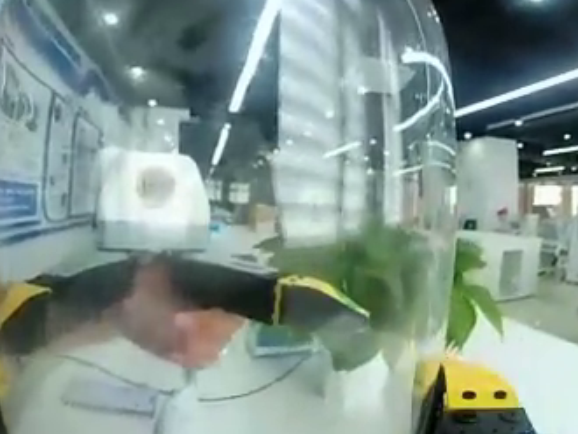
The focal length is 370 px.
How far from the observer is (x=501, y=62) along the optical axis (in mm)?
3044

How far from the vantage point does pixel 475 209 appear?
487.5cm

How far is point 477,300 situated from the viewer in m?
0.475

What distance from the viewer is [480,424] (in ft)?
0.234

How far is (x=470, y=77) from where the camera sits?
3499 mm

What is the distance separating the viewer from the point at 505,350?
753mm

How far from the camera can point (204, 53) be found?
7.1cm

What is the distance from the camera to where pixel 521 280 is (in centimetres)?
350.6
